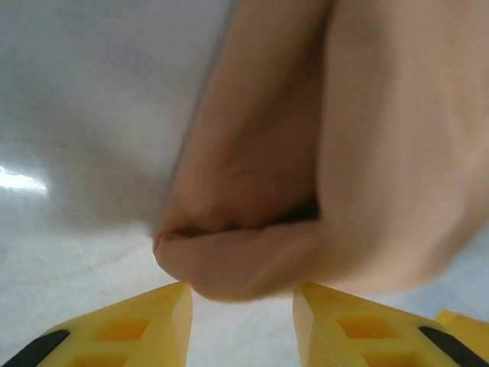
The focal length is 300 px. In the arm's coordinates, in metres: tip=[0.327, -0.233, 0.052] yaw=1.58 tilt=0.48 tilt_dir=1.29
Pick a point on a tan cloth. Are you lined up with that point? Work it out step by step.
Tan cloth: pixel (344, 153)
Where the gripper would land: (240, 294)
Error right in the picture ≈ 0.044 m
Error up in the picture ≈ 0.034 m
Picture right, in the arm's axes = (cos(yaw), sin(yaw)) = (cos(1.58), sin(1.58)) = (-0.009, 1.000)
Picture up, in the arm's axes = (-sin(yaw), cos(yaw)) = (-1.000, -0.009)
Move = error right · picture right + error up · picture up = 0.044 · (-0.009, 1.000) + 0.034 · (-1.000, -0.009) = (-0.034, 0.044) m
New position = tip + move = (0.327, -0.233) + (-0.034, 0.044) = (0.293, -0.189) m
Length of the move = √((-0.034)² + 0.044²) = 0.056 m
Lined up (within 0.02 m)? 0.056 ≥ 0.02, so no
